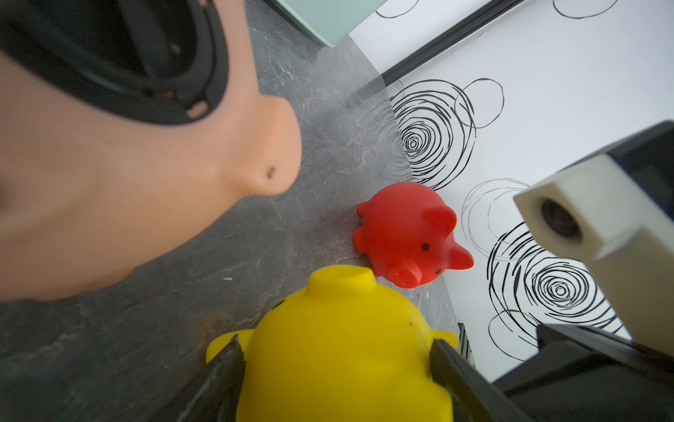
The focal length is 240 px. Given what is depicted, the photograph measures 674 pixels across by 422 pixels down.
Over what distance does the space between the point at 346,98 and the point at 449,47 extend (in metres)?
0.478

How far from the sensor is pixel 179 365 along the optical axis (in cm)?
11.0

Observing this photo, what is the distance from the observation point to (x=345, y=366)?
0.079 meters

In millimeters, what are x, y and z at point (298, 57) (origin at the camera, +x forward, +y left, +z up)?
(292, 45, 180)

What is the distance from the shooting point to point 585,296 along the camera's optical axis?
54.0cm

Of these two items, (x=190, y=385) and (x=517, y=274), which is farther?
(x=517, y=274)

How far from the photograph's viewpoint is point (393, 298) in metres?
0.103

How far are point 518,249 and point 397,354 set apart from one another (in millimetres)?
684

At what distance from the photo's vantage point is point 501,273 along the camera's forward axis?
61.9 cm

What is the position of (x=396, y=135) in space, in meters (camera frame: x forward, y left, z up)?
(0.641, -0.168, 0.197)

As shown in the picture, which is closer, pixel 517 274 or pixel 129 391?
pixel 129 391

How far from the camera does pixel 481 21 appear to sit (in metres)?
0.611

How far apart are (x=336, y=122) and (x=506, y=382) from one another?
30.8 cm

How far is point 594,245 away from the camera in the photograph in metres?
0.090

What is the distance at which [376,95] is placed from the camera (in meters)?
0.575

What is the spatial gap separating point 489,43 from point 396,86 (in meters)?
0.253

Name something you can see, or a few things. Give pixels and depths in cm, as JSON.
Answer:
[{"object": "pale pink piggy bank", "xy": [127, 190], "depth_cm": 3.9}, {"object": "yellow piggy bank", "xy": [343, 303], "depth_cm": 9.5}, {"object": "red piggy bank", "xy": [404, 234], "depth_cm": 23.6}]

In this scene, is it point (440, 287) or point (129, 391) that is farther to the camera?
point (440, 287)
